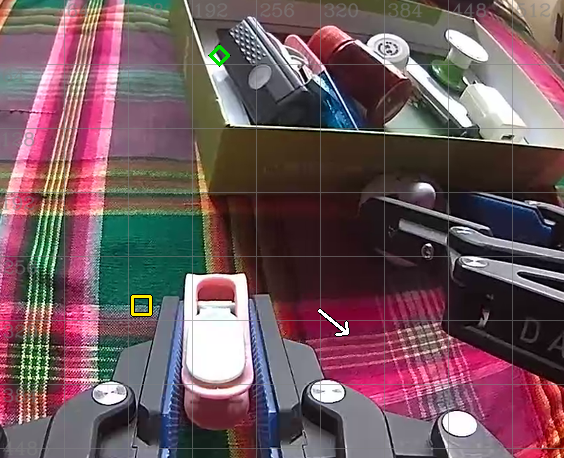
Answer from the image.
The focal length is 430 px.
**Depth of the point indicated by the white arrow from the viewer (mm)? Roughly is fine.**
150 mm.

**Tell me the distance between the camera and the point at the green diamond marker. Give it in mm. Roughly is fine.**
208 mm.

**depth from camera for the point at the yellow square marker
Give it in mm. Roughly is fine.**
134 mm.

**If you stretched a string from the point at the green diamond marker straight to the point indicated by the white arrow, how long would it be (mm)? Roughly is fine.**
149 mm.

